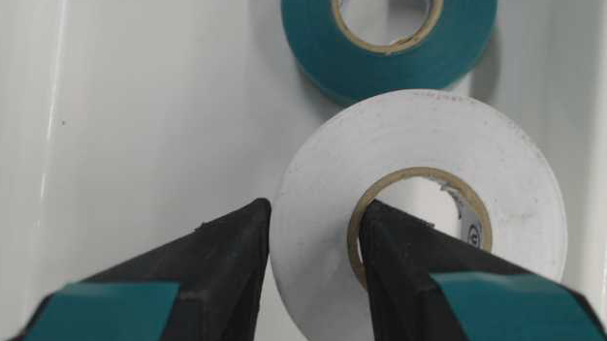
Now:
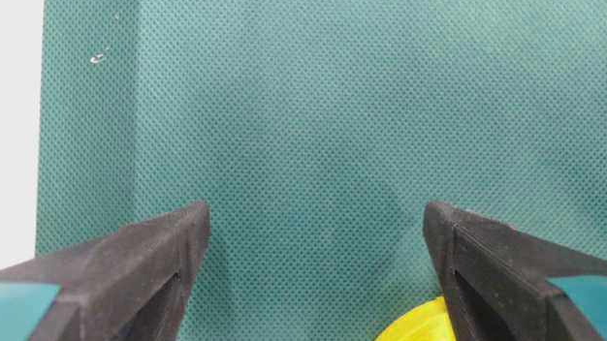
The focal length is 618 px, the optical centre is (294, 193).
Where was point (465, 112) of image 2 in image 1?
out of view
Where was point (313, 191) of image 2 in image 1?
out of view
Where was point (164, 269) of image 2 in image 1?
on the gripper
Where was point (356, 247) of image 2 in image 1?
out of view
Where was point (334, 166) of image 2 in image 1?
out of view
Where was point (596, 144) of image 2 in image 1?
out of view
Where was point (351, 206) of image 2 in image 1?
out of view
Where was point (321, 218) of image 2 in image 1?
out of view
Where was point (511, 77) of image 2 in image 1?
out of view
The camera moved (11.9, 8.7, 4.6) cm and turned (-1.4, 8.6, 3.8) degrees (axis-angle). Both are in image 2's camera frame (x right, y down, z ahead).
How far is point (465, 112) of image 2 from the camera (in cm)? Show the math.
Same point in image 1: out of view, so can't triangulate
Depth by eye ≈ 17.5 cm
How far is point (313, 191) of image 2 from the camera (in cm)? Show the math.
Same point in image 1: out of view, so can't triangulate
Depth by eye ≈ 17.5 cm
